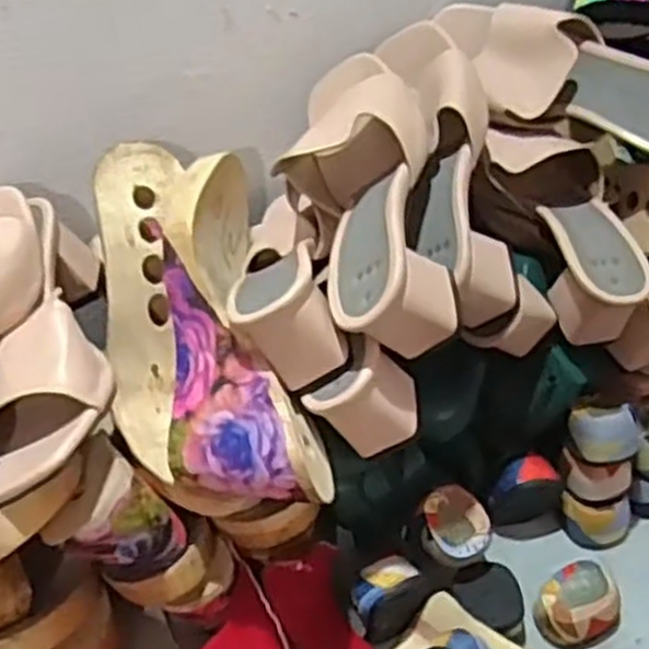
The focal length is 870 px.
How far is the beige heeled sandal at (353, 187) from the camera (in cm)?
55.7
